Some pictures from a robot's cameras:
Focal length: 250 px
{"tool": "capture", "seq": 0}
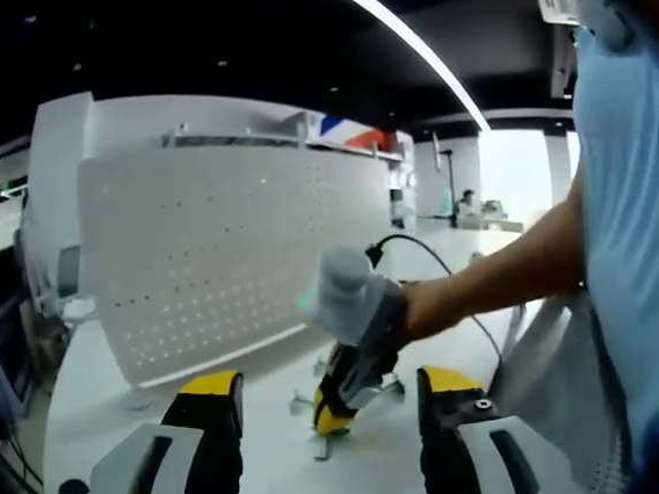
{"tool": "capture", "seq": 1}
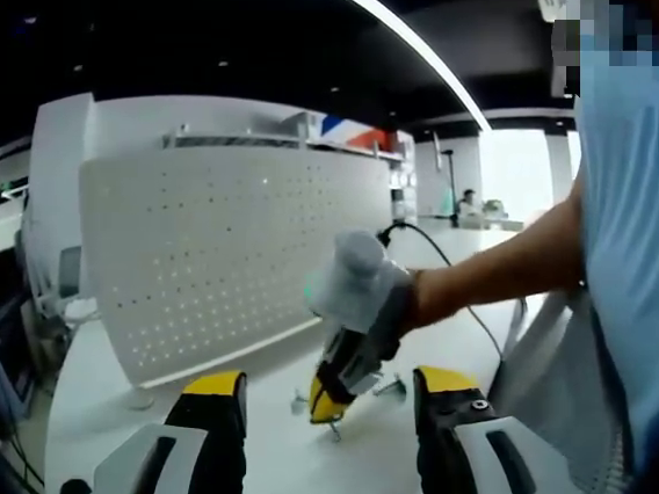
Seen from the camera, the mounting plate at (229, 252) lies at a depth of 38.8cm.
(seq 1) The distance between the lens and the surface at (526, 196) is 369.1cm.
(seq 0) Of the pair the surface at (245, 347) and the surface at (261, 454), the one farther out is the surface at (245, 347).
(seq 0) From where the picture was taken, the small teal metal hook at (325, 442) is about 21.6cm away.
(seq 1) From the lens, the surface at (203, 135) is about 193.9cm away.
